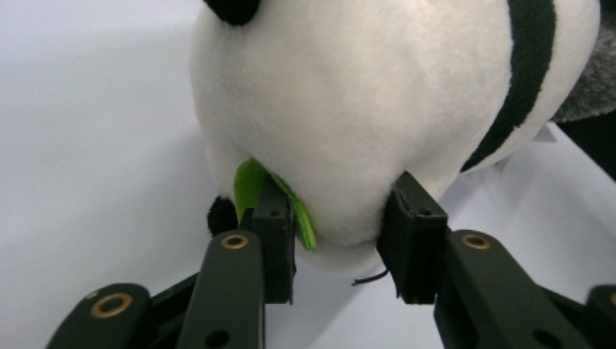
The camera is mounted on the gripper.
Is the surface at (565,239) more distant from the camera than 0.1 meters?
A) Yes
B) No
A)
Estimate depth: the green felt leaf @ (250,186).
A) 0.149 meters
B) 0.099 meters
B)
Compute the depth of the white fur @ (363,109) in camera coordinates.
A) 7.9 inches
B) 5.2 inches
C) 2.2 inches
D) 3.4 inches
D)
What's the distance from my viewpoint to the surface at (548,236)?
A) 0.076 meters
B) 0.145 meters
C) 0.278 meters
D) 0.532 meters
C)
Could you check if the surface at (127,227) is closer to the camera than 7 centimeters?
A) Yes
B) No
B)
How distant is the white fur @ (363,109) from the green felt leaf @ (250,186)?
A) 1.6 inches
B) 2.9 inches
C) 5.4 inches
A)
